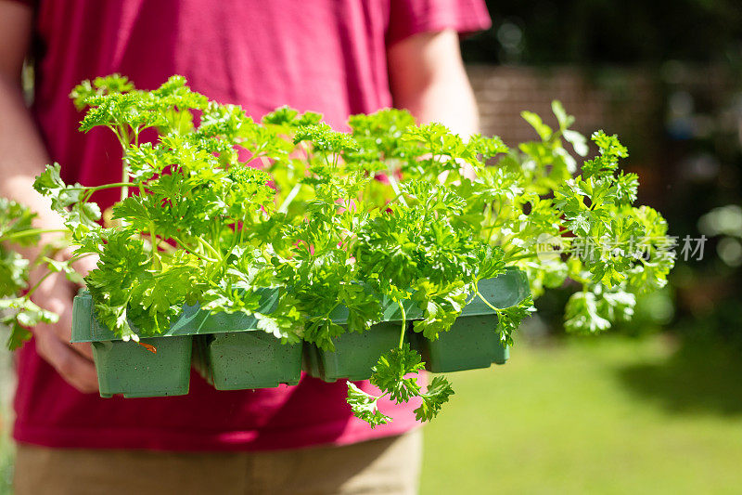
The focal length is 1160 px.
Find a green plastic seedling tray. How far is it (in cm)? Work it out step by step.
Position in the image: (276, 358)
Endpoints: (72, 340), (525, 295)
Apparent size = sqrt((525 - 72)^2 + (340 - 295)^2) = 455 px
True size ≈ 36.0 cm
Depth = focal length * true size / apparent size = 1160 * 36.0 / 455 = 91.8 cm
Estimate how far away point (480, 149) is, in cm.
94.9
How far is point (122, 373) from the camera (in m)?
0.917
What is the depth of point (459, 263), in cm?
86.5
